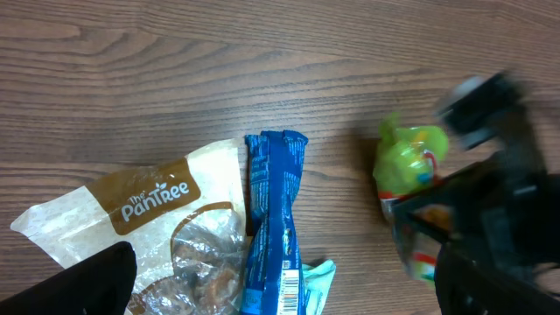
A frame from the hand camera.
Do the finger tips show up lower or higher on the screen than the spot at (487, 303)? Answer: In the image, the finger tips appear higher than the spot at (487, 303).
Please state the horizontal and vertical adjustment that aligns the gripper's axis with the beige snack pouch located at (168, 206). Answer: It's 9.0 cm to the left and 6.3 cm down in the gripper's frame.
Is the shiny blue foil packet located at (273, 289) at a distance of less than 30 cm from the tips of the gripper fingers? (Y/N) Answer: Y.
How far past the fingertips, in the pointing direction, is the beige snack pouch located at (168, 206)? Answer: Roughly 11.7 cm ahead of the tips.
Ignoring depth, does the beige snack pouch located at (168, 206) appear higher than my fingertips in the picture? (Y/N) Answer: Y.
